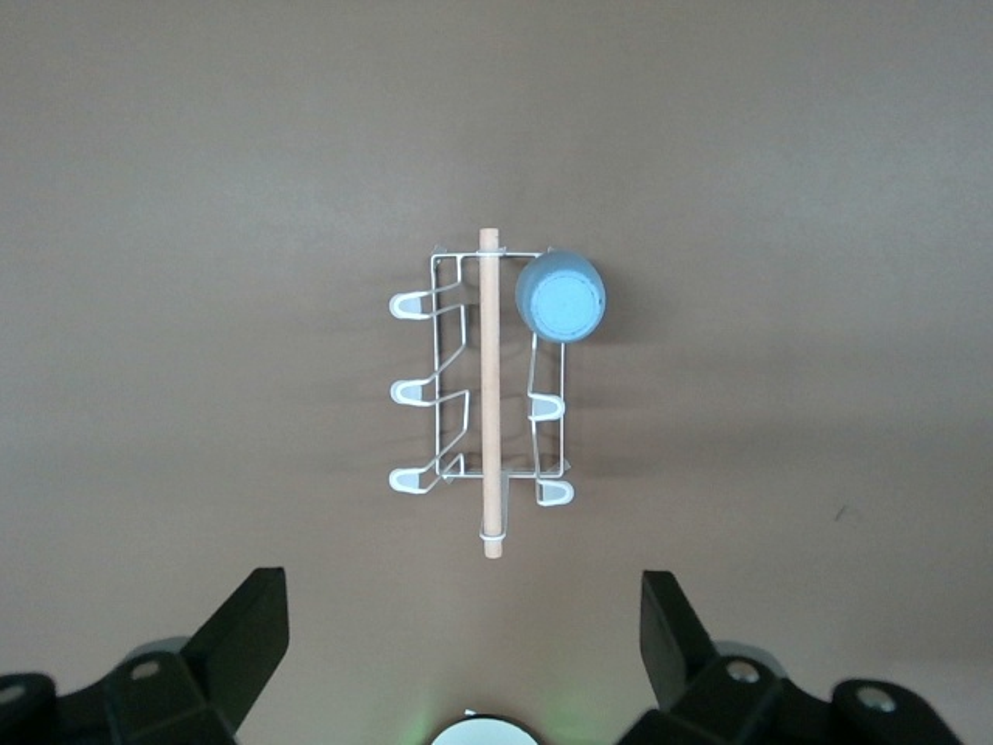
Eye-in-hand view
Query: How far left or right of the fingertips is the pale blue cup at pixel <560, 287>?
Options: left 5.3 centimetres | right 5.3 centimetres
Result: right 5.3 centimetres
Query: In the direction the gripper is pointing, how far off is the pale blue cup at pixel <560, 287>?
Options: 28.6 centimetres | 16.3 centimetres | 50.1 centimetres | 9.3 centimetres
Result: 28.6 centimetres
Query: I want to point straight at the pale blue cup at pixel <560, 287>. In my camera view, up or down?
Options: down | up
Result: up
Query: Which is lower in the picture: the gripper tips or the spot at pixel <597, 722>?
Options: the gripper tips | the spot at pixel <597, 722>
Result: the spot at pixel <597, 722>
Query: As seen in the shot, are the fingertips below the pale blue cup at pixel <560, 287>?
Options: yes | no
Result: yes
